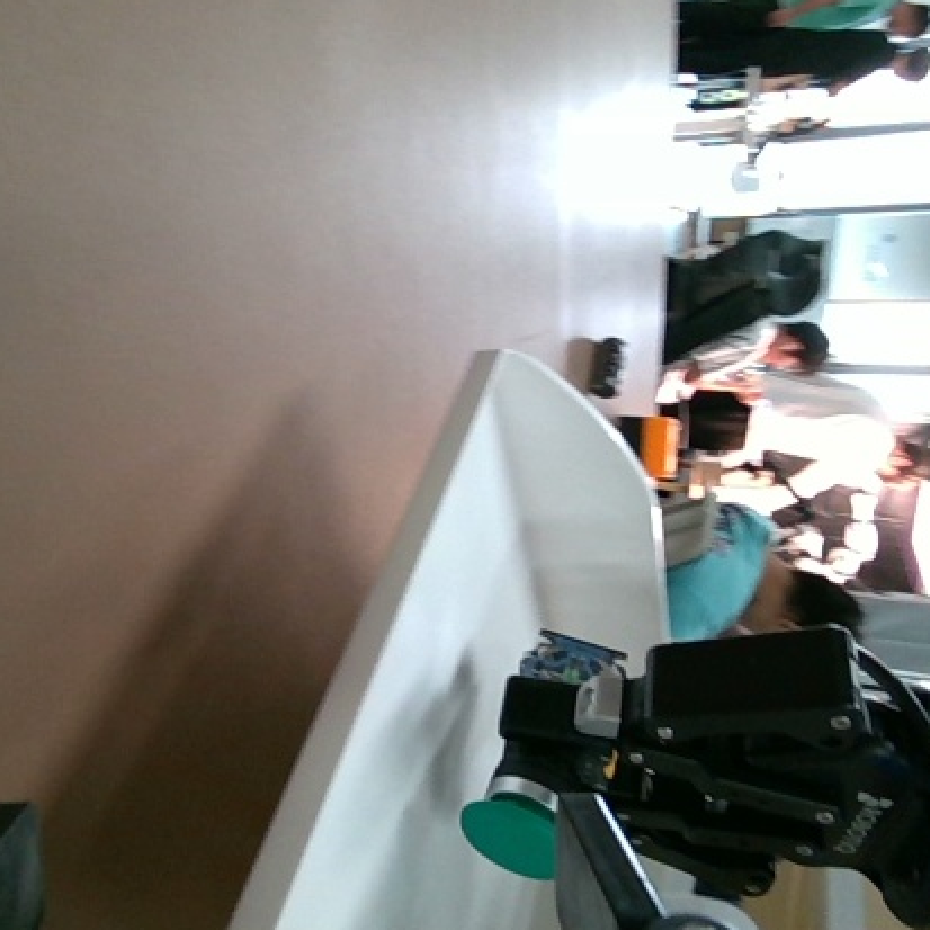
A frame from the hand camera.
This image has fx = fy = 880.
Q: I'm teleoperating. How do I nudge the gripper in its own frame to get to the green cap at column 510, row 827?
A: Right: 6.2 cm, down: 6.6 cm, forward: 12.8 cm
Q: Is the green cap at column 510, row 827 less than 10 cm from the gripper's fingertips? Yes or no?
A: No
